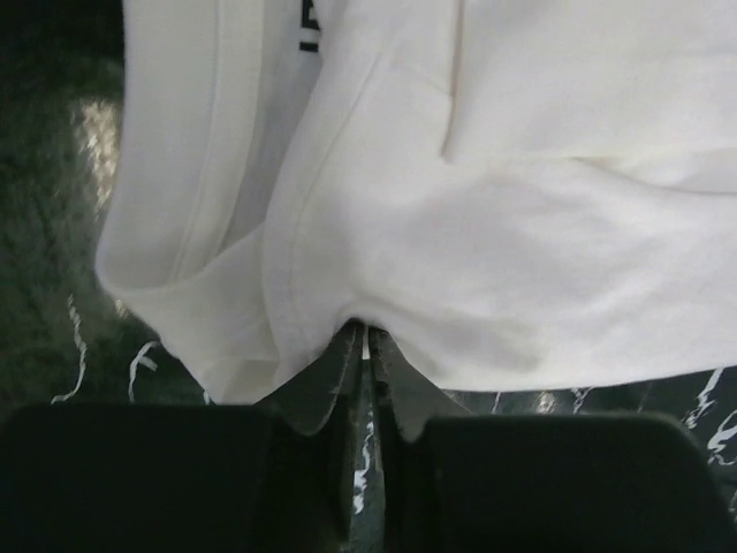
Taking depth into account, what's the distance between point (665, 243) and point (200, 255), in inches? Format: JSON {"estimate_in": 6.2}
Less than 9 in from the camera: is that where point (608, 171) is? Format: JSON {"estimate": true}
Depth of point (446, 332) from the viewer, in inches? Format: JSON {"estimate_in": 5.7}
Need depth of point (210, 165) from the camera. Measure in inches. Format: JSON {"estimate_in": 4.4}
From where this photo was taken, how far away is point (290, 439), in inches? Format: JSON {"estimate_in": 1.5}
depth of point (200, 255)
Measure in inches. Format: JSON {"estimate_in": 4.7}
